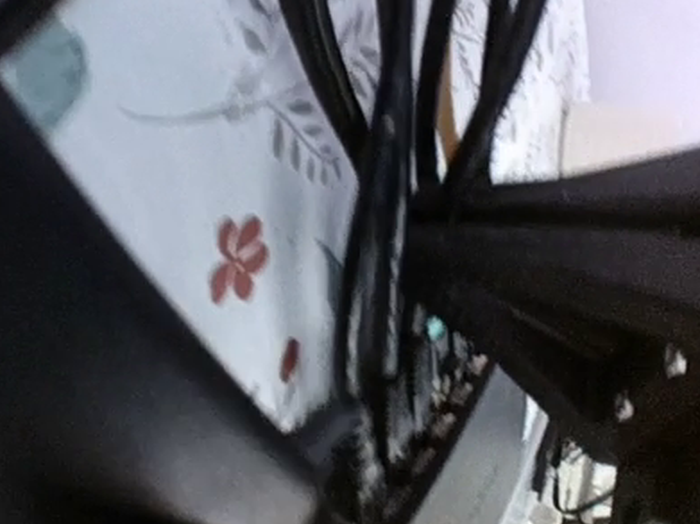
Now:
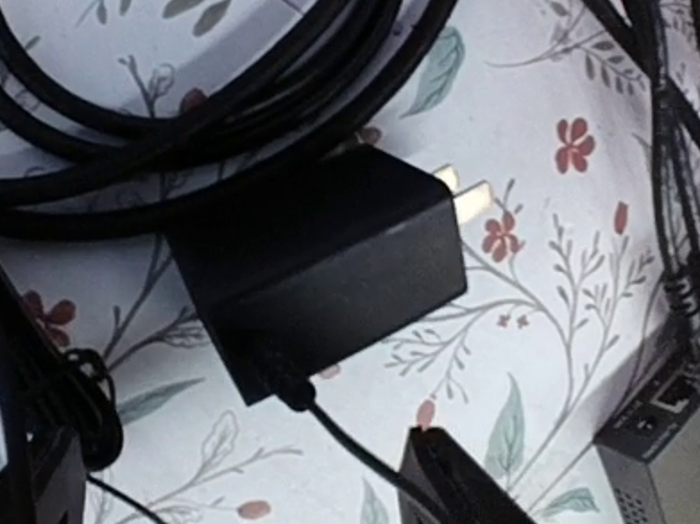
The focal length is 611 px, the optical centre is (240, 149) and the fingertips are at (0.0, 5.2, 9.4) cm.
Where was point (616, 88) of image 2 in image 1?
[307, 173]
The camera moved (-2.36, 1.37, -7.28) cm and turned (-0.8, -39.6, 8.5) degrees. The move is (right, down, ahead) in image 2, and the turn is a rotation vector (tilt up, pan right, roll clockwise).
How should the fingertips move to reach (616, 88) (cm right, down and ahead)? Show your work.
Match in image 1: (307, 173)
Lens distortion: too large to triangulate
Estimated depth: about 16.0 cm
Right of the camera: about 11.4 cm
Down from the camera: about -1.8 cm
Offset = (right, down, depth) - fingertips = (11.4, -1.8, 16.0) - (0.0, 5.2, 9.4) = (11.4, -7.0, 6.6) cm
Would the fingertips close on that exact spot? no
